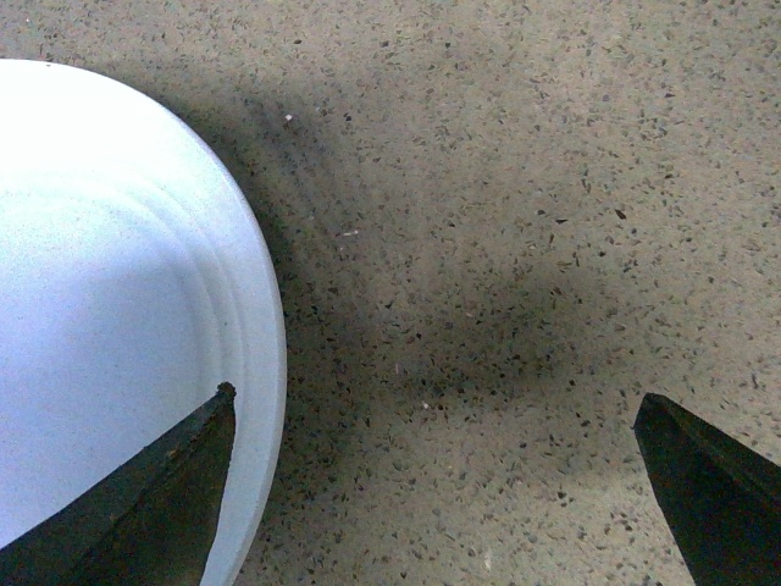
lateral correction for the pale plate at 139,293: left
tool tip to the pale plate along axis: 0.068 meters
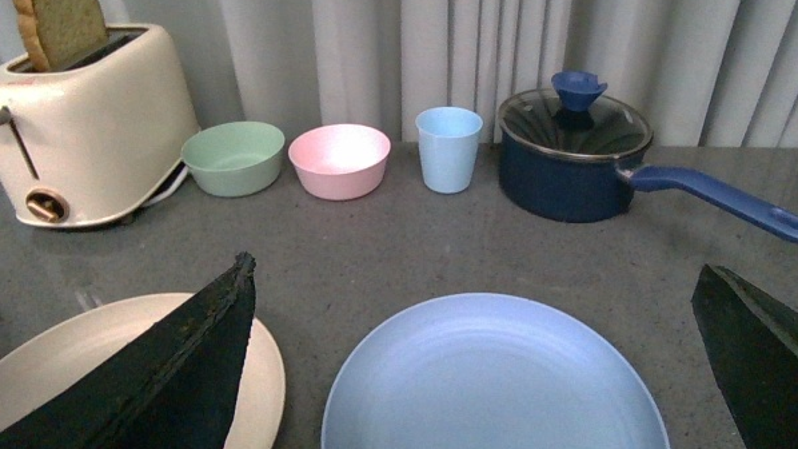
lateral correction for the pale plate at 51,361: left
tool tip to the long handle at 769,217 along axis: 0.275 meters
